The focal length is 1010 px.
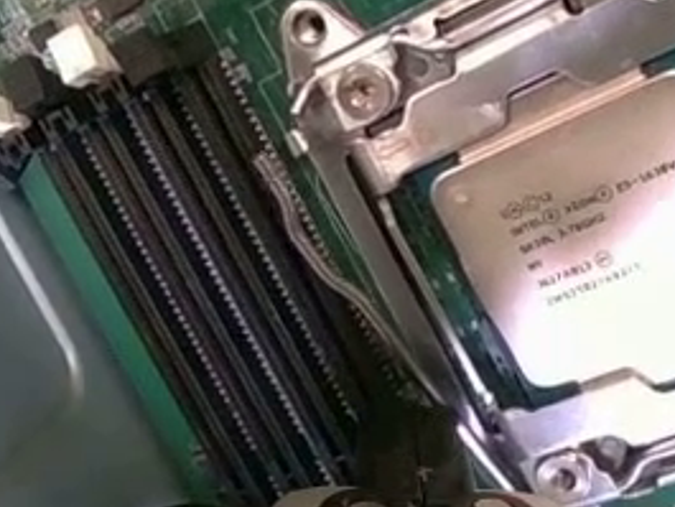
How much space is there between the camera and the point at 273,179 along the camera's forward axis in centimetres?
16.6

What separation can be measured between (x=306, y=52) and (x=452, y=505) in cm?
7.5

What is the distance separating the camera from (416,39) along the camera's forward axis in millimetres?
148

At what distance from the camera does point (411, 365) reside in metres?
0.170

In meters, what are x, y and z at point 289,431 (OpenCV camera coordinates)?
(-0.009, 0.031, 0.181)

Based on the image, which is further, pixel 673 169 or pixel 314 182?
pixel 314 182

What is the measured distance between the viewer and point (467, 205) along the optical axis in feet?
0.498

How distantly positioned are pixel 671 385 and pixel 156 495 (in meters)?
0.094

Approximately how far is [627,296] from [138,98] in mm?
82

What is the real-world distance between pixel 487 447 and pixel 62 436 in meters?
0.072

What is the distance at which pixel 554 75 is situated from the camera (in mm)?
143

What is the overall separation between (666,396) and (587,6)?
6.0 cm

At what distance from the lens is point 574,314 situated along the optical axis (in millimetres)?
153

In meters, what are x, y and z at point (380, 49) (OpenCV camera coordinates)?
(0.007, -0.031, 0.150)

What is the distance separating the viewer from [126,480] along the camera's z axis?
0.600 feet

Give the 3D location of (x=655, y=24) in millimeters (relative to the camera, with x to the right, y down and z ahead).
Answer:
(44, -31, 136)

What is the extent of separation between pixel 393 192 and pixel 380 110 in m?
0.014

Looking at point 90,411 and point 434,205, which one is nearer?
point 434,205

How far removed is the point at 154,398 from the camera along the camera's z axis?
188 millimetres

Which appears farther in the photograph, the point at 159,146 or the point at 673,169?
the point at 159,146

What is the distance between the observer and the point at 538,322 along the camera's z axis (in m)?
0.155
